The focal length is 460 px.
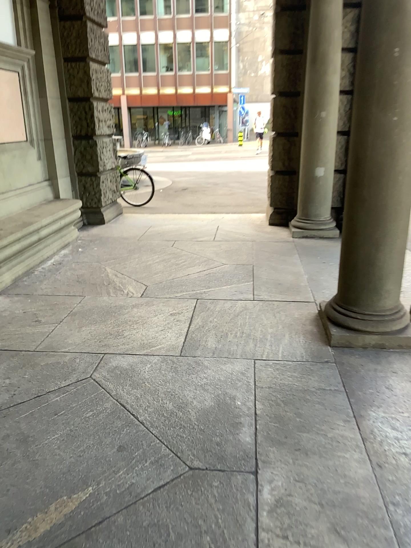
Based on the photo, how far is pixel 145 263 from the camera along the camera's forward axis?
4.86 metres

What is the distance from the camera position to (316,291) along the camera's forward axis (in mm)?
4023

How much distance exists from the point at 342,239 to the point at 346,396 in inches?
42.9

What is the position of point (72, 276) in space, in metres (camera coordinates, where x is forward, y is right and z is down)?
(4.52, -1.31, 0.08)

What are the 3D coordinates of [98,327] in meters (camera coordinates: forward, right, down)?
(3.40, -0.79, 0.44)

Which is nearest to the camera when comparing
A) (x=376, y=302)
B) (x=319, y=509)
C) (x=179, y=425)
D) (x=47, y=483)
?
(x=319, y=509)

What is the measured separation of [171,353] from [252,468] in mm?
1146

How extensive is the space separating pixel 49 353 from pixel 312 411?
5.67 ft

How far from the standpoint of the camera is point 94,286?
4230mm

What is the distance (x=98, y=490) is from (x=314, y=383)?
4.40 ft

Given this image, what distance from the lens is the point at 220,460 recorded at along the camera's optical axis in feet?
6.77

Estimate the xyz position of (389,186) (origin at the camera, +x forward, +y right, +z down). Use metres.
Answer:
(2.76, 1.12, -0.49)

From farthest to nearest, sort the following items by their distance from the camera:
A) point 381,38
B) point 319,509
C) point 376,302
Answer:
point 376,302 → point 381,38 → point 319,509

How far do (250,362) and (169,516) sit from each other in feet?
4.13

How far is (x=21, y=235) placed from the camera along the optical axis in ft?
14.7

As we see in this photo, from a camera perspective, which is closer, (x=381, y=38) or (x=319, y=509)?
(x=319, y=509)

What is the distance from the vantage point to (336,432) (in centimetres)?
223

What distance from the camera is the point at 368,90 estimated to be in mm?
2734

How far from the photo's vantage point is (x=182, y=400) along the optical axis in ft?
8.23

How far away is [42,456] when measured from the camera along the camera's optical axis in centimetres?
211

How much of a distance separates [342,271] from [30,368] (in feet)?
7.07

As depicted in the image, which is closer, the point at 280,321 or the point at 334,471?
the point at 334,471
